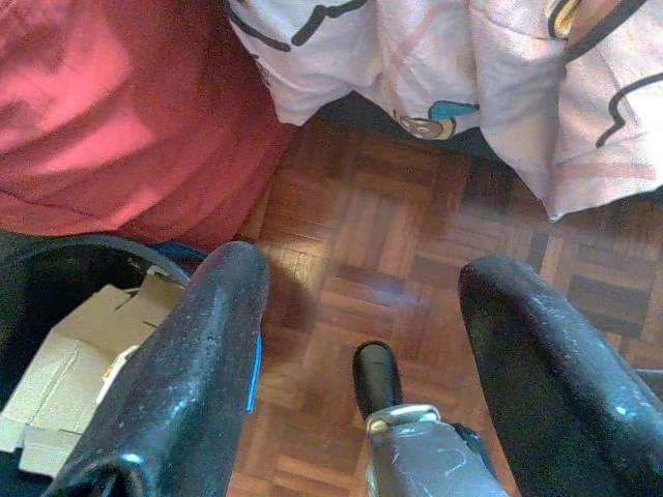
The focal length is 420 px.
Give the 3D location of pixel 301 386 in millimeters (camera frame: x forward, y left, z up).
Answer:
(662, 49, -215)

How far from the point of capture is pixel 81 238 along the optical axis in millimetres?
385

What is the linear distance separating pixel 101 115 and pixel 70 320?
0.269m

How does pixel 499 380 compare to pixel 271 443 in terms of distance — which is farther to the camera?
pixel 271 443

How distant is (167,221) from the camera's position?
17.75 inches

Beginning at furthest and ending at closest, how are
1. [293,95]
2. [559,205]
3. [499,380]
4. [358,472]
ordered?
[358,472]
[293,95]
[559,205]
[499,380]

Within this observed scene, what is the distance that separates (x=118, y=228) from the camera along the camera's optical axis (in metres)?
0.406

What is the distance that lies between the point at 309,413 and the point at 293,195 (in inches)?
13.61

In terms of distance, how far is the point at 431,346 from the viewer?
646 millimetres

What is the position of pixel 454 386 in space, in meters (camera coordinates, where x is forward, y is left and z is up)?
(0.639, -0.184, -0.208)

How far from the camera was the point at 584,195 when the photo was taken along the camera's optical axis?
0.951 ft

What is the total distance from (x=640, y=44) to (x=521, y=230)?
43.6 cm

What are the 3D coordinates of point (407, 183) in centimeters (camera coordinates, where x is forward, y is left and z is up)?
(65.7, -11.6, 10.4)

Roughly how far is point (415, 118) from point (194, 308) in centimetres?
36.9

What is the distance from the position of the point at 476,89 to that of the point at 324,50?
129mm

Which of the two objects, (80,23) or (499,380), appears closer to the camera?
(499,380)

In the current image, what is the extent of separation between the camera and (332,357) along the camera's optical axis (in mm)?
660

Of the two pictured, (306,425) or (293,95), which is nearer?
(293,95)

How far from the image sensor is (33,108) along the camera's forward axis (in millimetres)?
255

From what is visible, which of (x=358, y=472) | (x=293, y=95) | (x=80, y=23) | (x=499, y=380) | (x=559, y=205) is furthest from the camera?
(x=358, y=472)

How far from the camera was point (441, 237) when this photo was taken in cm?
65.1

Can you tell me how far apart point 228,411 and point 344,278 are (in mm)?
595

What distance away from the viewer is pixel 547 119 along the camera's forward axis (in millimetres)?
323
